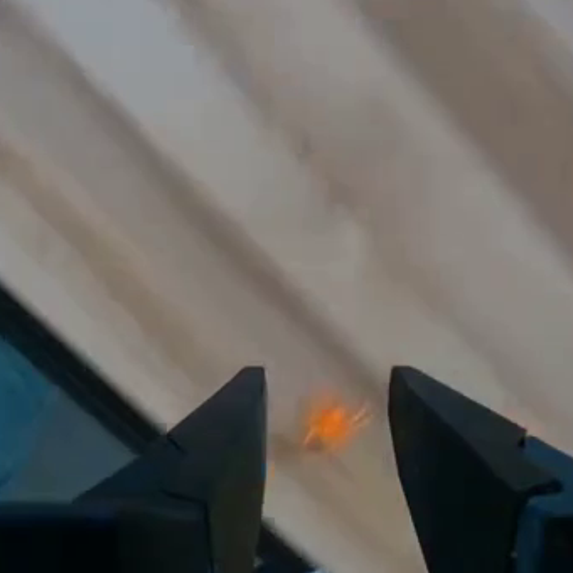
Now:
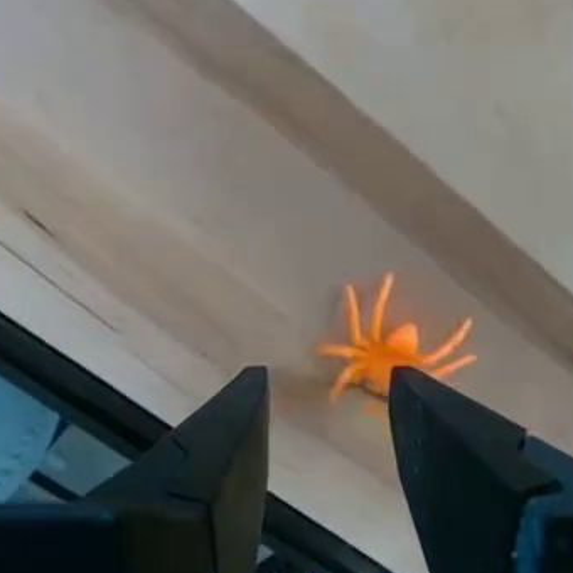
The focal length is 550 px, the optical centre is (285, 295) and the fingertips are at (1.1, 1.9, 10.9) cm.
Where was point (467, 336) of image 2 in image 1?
[365, 411]
